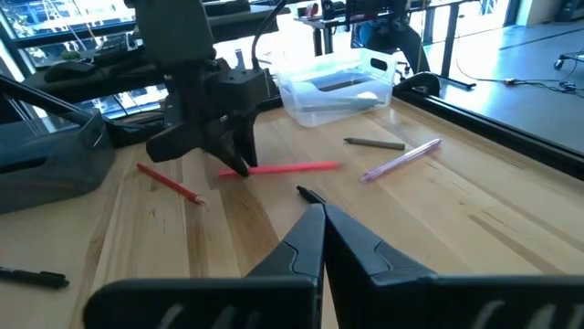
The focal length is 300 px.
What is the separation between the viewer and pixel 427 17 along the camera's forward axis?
355.2 cm

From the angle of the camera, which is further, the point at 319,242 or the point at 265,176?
the point at 265,176

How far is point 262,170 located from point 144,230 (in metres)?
0.160

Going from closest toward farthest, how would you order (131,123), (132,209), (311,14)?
(132,209)
(131,123)
(311,14)

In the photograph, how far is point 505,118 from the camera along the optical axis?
225.4 centimetres

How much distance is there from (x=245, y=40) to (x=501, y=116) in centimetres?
219.0

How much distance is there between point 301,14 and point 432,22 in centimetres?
187.7

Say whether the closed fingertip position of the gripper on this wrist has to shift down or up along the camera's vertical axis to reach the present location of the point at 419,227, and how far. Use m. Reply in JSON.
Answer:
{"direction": "down", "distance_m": 0.042}

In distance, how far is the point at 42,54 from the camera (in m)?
2.817

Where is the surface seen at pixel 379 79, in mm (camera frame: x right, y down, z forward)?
(143, -148, 512)

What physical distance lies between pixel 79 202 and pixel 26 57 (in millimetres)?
3475

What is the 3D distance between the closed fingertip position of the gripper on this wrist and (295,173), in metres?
0.286

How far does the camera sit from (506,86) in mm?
2793

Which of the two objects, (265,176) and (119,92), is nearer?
(265,176)

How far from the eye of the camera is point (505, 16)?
4507 mm

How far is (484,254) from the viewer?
9.98 inches

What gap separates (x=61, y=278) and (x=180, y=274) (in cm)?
11.4

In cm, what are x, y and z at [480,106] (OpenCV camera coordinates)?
(156.8, -50.0, 250.0)

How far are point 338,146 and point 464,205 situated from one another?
18.9 centimetres

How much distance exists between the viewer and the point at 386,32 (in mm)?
2935

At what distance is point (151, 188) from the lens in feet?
1.320

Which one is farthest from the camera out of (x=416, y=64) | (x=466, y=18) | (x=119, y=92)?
(x=466, y=18)

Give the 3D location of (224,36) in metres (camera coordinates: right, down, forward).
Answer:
(-0.224, -0.402, 0.915)

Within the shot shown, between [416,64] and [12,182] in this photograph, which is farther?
[416,64]

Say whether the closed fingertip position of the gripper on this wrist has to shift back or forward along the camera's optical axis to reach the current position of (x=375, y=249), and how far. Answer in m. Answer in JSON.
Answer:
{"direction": "back", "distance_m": 0.039}

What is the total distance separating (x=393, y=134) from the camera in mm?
452

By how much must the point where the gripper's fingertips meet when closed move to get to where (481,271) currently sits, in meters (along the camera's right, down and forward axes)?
(0.141, 0.069, 0.130)
